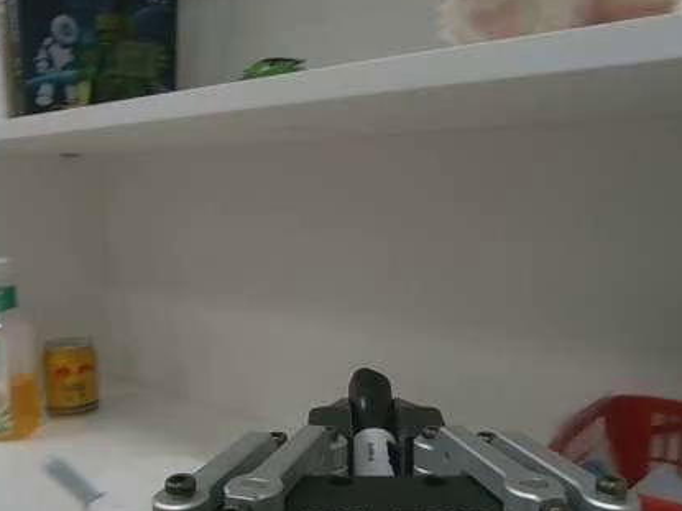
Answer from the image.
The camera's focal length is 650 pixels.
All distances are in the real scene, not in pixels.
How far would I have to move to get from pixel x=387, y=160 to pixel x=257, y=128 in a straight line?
Looks like 144 mm.
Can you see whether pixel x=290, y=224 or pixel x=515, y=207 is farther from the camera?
Pixel x=290, y=224 is more distant.
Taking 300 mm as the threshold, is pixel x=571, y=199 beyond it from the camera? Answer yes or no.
Yes.
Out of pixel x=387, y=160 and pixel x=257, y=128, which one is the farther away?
Farther: pixel x=387, y=160
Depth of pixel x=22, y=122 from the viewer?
Roughly 574 mm from the viewpoint.
